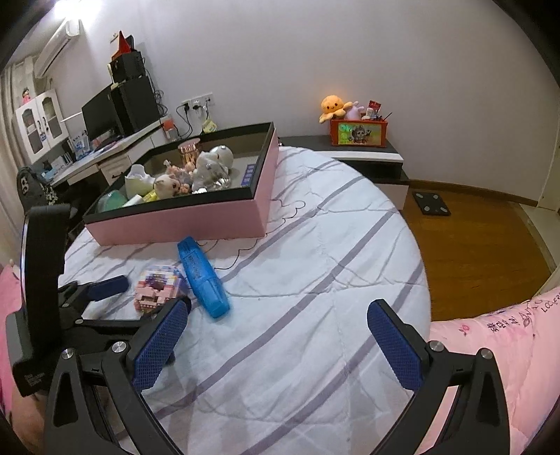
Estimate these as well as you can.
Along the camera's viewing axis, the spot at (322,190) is 0.26 m out.
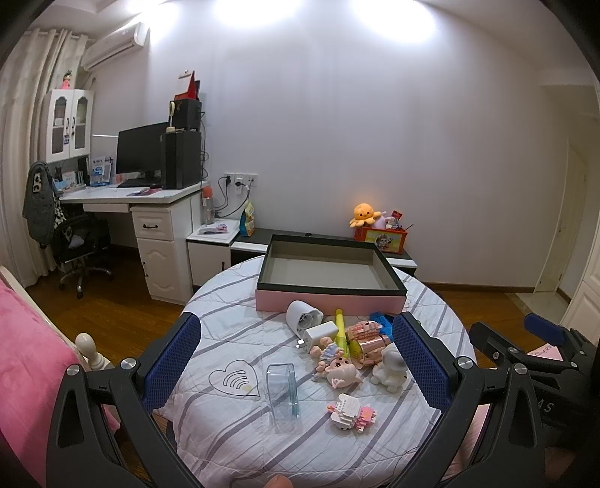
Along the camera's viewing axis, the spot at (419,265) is 1.68 m out.
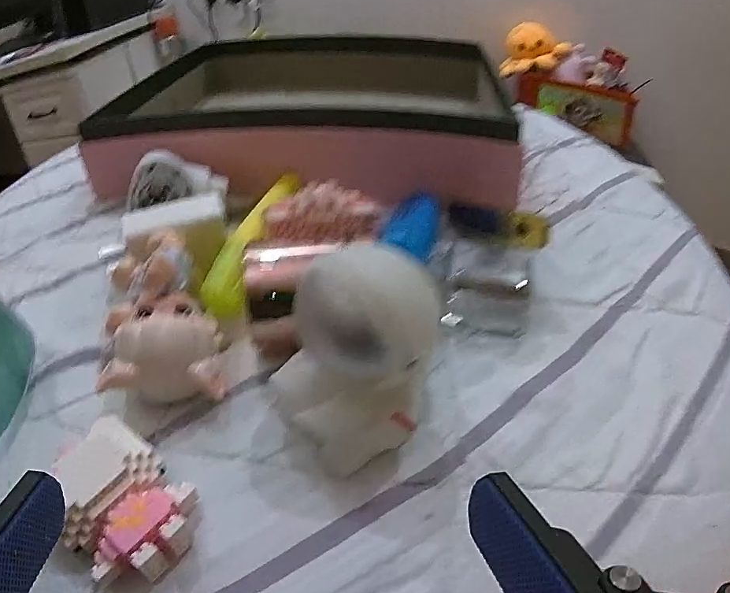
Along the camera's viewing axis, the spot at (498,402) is 0.17 m out.
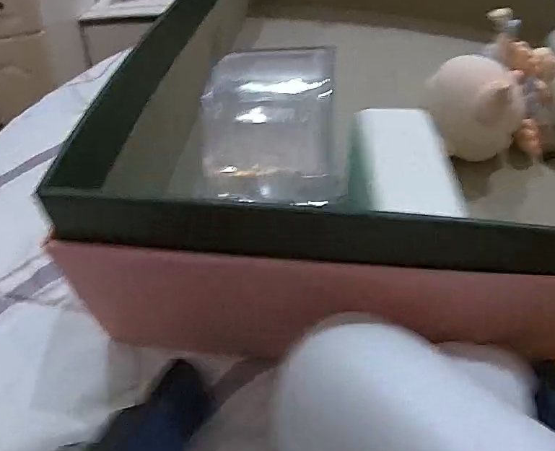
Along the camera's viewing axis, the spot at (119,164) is 0.12 m out.
